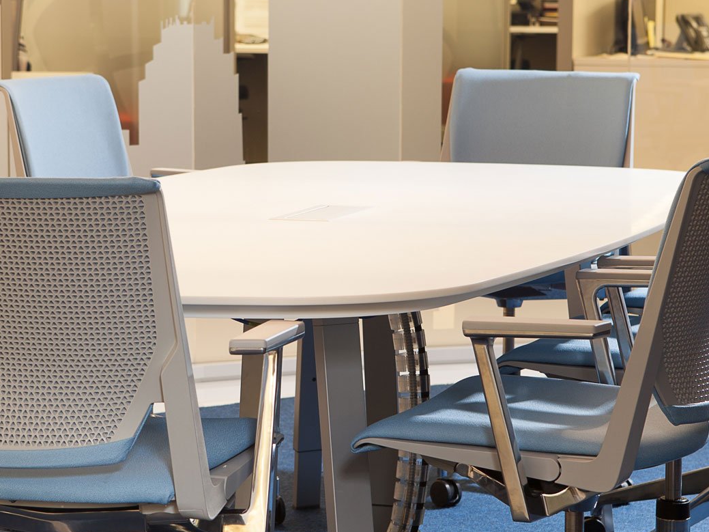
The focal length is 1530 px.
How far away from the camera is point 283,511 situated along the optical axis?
13.4ft

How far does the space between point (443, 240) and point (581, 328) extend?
68 centimetres

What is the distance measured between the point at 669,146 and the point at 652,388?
3894mm

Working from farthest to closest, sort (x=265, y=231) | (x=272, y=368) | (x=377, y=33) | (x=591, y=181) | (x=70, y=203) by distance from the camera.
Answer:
(x=377, y=33), (x=591, y=181), (x=265, y=231), (x=272, y=368), (x=70, y=203)

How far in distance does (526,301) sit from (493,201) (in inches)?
89.1

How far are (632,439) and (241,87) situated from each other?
12.5ft

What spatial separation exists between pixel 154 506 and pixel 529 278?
847mm

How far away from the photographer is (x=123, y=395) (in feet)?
6.99

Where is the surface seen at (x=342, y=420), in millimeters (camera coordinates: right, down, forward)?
(-21, 267, 2656)

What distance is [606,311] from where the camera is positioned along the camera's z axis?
10.7 ft

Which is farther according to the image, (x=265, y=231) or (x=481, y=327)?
(x=265, y=231)

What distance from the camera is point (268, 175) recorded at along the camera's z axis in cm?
430

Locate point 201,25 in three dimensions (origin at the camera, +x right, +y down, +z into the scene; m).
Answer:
(-0.58, -0.91, 5.83)

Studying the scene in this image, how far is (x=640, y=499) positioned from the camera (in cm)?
402

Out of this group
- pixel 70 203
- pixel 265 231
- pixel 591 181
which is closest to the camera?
pixel 70 203

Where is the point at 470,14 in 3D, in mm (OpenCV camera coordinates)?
(447, -977, 6040)

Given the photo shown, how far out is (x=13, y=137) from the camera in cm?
469

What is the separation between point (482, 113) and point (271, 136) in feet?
4.12

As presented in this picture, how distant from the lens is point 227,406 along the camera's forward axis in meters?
5.37

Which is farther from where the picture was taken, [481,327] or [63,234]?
[481,327]

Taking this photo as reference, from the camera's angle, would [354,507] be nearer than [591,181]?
Yes

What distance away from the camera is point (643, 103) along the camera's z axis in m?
6.20

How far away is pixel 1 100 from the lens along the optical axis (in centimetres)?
543
